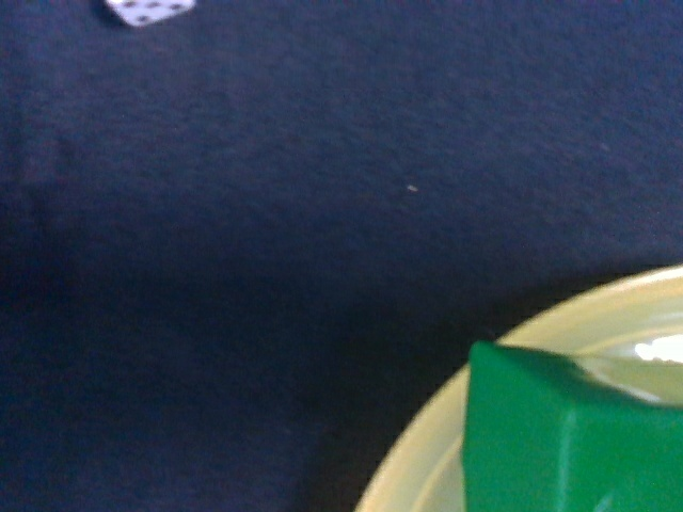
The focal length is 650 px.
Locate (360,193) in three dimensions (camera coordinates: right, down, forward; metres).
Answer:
(0.004, -0.015, 0.154)

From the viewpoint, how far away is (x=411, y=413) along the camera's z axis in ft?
0.506

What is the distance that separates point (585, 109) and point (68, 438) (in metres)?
0.144

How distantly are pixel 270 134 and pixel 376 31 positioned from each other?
0.114 ft

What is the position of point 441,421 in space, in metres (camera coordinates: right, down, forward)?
(0.021, 0.035, 0.138)

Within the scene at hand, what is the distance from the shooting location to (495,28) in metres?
0.153

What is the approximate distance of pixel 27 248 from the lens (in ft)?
0.510

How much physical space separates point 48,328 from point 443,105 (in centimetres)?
10.7

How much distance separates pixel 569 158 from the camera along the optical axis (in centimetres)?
15.3

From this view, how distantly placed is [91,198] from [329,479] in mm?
87

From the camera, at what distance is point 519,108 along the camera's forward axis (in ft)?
0.503

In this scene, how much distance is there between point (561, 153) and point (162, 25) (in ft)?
0.324

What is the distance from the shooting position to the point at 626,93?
15.3cm

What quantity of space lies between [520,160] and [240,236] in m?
0.068

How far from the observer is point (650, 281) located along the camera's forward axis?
0.132 m

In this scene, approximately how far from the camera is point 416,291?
15.4 centimetres

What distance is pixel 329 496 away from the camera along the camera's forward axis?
0.155m

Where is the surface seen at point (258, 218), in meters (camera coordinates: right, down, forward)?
(-0.020, -0.009, 0.154)
